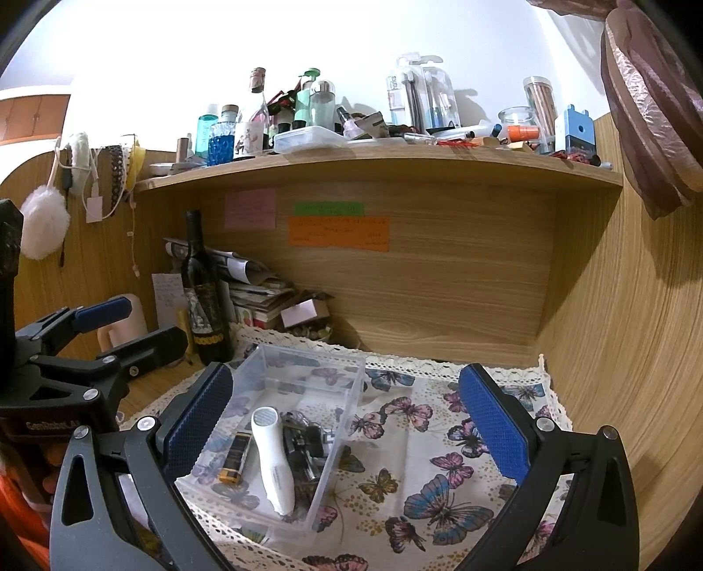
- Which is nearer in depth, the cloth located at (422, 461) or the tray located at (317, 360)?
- The cloth
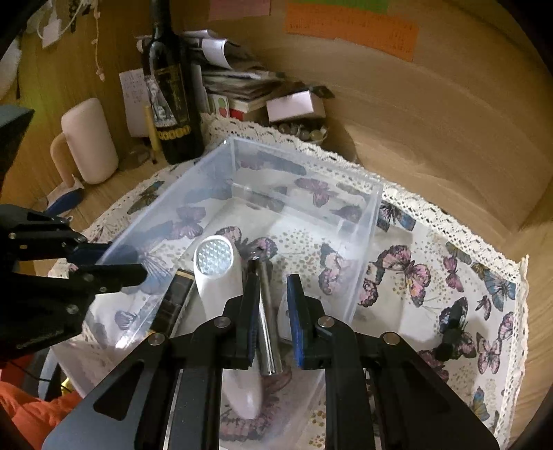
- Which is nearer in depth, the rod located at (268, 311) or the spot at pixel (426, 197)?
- The rod located at (268, 311)
